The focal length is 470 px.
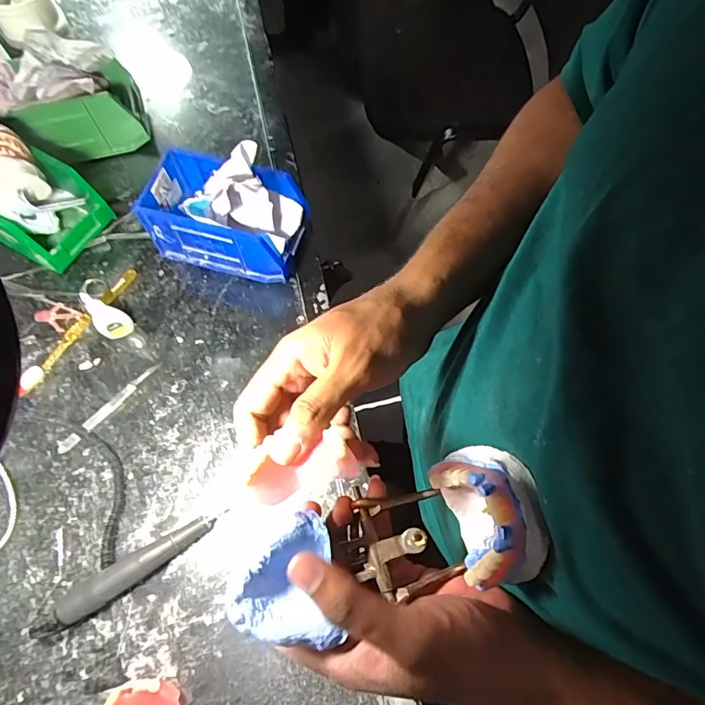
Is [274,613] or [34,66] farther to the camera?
[34,66]

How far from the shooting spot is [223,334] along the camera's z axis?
55.6 cm

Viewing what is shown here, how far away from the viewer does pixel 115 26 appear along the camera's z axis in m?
0.781

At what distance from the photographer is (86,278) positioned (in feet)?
1.911

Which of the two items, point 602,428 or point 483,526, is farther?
point 483,526

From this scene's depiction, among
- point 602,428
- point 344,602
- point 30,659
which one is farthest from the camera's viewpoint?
point 30,659

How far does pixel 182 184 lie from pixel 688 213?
1.855 feet

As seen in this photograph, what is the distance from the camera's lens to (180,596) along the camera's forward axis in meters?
0.445

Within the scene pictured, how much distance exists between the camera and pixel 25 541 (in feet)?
1.530

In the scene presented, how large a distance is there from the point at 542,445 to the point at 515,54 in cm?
144.4

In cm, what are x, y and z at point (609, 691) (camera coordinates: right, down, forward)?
(11.8, 15.6, 20.8)

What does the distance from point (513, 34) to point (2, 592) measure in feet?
5.197

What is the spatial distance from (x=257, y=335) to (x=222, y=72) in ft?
1.465

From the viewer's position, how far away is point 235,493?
484mm

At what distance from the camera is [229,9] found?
31.00 inches

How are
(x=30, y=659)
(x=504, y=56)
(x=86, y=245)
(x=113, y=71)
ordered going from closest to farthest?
1. (x=30, y=659)
2. (x=86, y=245)
3. (x=113, y=71)
4. (x=504, y=56)

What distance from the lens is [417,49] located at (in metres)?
1.190

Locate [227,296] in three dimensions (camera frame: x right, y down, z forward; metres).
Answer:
(-0.153, -0.067, 0.576)

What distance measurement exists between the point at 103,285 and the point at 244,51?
441 millimetres

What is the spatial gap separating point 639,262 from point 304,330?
0.168 meters

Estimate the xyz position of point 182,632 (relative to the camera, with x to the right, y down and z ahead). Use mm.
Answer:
(-160, 264, 434)

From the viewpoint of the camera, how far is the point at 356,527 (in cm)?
27.5

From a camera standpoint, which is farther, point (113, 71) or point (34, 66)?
point (113, 71)
